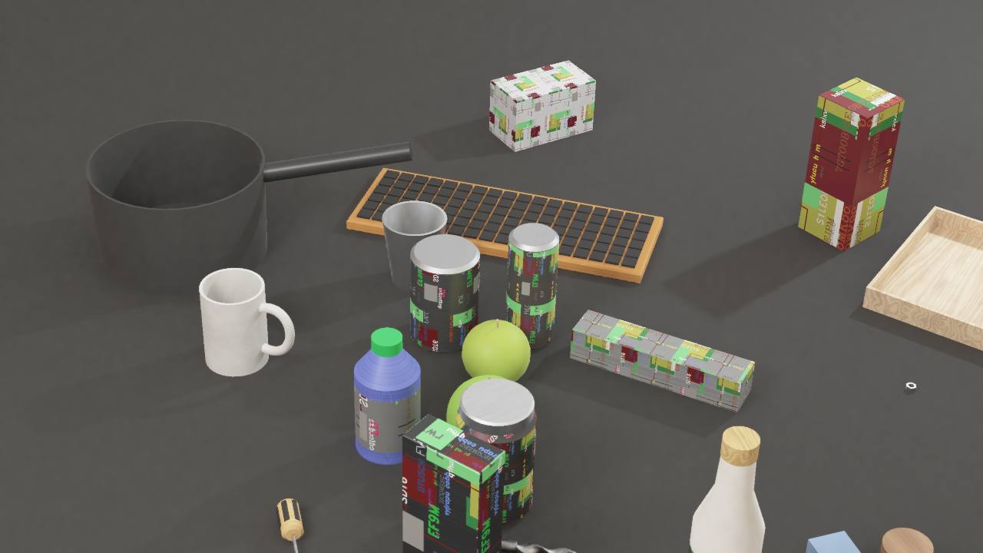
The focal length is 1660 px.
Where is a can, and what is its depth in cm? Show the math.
Pixel: (444, 292)
Endpoints: (445, 234), (445, 352)
Size in pixels = 352 - 234 = 118 px
Physical size ~ 12.7 cm
Depth = focal length * physical size / size in pixels = 1660 * 12.7 / 118 = 178.7 cm
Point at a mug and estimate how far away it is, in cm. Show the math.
Pixel: (239, 322)
Endpoints: (243, 269), (252, 372)
Size in pixels = sqrt((252 - 243)**2 + (372 - 269)**2) = 103 px
Physical size ~ 10.9 cm
Depth = focal length * physical size / size in pixels = 1660 * 10.9 / 103 = 175.7 cm
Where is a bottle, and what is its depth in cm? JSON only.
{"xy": [731, 500], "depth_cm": 134.0}
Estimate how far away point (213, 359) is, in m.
1.74
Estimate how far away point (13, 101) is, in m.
2.21
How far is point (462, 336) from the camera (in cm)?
177.4
